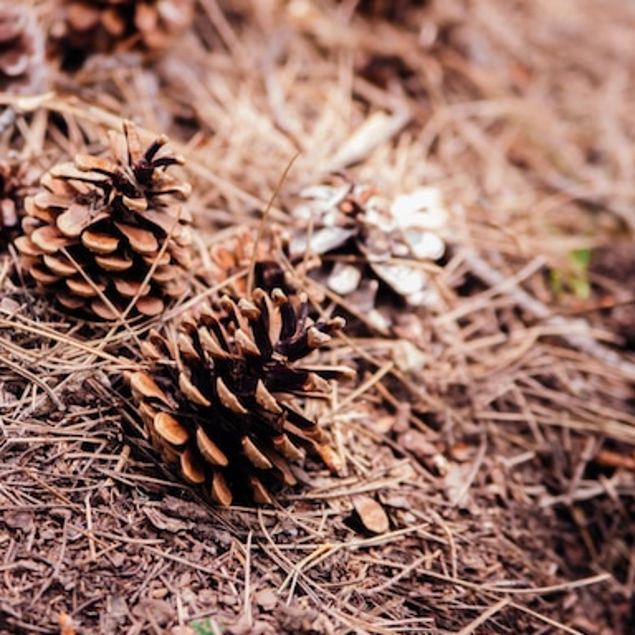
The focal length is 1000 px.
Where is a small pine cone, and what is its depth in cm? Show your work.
Position in the image: (237, 396)
Opposite edges: (202, 486), (278, 290)
Span in the image = √((278 − 202)² + (486 − 290)²) = 210 px
Physical span ≈ 5.8 cm
Depth = focal length × physical span / span in the image = 1000 × 5.8 / 210 = 27.6 cm
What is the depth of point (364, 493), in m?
0.304
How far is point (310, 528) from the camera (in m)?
0.288
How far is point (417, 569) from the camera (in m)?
0.291
